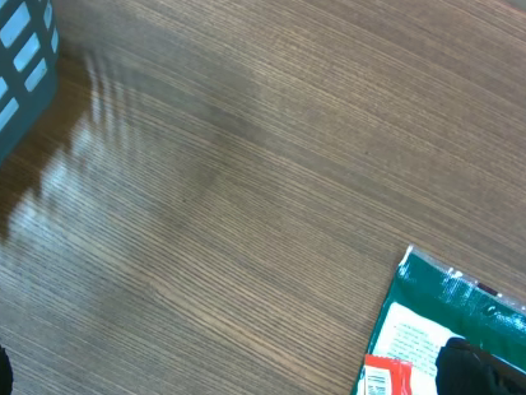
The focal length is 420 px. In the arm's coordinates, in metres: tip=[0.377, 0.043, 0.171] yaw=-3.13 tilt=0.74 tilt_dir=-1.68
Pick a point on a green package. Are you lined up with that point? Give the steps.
Green package: pixel (442, 306)
Spot straight below the gripper: (194, 346)
Error right in the image: about 0.175 m
Error up in the image: about 0.027 m
Image right, in the arm's axes = (cos(yaw), sin(yaw)) = (cos(-3.13), sin(-3.13)) = (-1.000, -0.012)
Image up, in the arm's axes = (-sin(yaw), cos(yaw)) = (0.012, -1.000)
Move = error right * image right + error up * image up = 0.175 * (-1.000, -0.012) + 0.027 * (0.012, -1.000) = (-0.175, -0.029) m
Goal = tip + move = (0.377, 0.043) + (-0.175, -0.029) = (0.202, 0.014) m
Length of the move = sqrt((-0.175)^2 + (-0.029)^2) = 0.177 m
Lined up (within 0.02 m)? 0.177 >= 0.02, so no
